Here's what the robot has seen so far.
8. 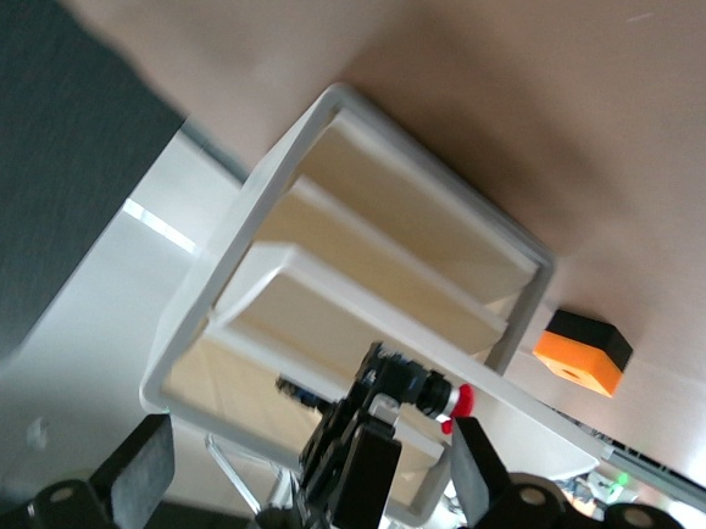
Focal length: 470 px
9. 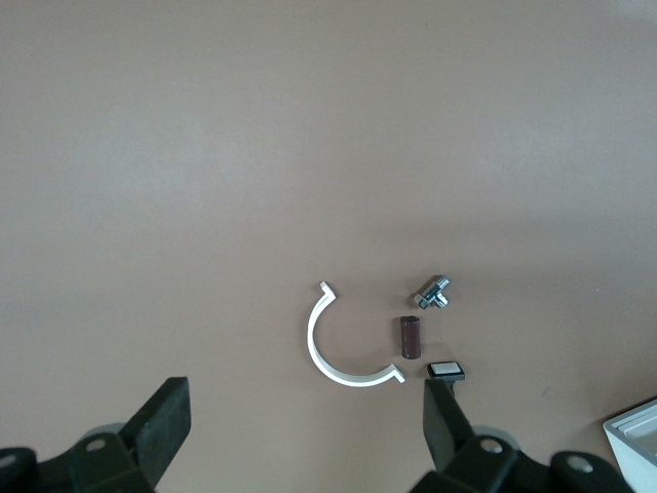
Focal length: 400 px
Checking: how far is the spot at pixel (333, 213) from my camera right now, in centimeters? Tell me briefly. 59.7 cm, roughly.
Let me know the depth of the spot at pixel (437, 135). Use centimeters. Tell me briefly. 58.5 cm from the camera.
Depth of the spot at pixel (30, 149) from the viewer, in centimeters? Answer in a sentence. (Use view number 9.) I'd say 56.9 cm.
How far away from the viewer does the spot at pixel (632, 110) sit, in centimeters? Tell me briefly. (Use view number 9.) 58.8 cm from the camera.
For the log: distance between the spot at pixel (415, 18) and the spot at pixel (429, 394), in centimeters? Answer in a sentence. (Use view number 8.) I'd say 24.0 cm.
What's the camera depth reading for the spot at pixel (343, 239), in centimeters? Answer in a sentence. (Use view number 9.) Its depth is about 60.4 cm.
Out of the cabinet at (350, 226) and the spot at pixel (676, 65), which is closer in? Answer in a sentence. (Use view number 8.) The spot at pixel (676, 65) is closest.
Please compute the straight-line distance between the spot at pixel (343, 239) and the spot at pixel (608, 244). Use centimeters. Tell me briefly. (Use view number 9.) About 41.6 cm apart.
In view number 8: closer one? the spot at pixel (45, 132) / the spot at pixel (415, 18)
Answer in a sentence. The closer one is the spot at pixel (415, 18).
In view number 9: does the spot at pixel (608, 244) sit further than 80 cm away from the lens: No.
